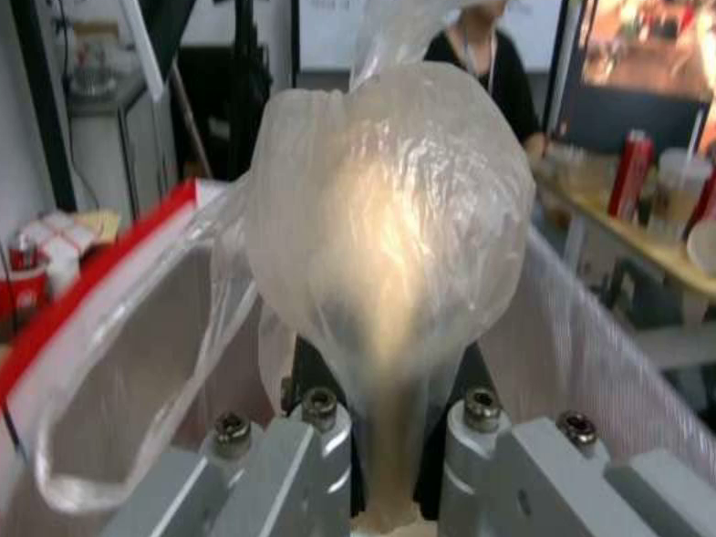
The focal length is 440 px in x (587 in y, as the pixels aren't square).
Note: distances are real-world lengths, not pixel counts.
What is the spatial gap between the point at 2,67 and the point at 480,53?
144.1cm

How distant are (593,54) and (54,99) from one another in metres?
1.340

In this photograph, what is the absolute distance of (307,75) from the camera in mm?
2364

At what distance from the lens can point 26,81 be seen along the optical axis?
1.029 m

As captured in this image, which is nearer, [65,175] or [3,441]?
[3,441]

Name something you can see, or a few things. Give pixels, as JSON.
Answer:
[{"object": "pale bun", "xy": [392, 231]}]

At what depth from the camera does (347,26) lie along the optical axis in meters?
2.221

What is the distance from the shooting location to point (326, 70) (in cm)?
230.3

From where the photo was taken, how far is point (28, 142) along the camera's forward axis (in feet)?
3.377

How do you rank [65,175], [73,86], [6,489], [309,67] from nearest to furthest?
[6,489] < [65,175] < [73,86] < [309,67]

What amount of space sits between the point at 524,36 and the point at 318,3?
118.4 centimetres

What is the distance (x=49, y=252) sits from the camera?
39.51 inches

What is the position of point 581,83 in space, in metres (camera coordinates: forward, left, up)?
(1.092, -0.536, 0.334)

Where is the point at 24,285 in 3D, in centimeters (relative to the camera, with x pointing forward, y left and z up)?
(88.4, 69.9, -2.7)

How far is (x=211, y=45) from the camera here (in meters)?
2.271

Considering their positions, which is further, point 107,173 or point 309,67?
point 309,67

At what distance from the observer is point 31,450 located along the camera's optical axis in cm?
14.6

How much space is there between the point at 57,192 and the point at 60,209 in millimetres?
37
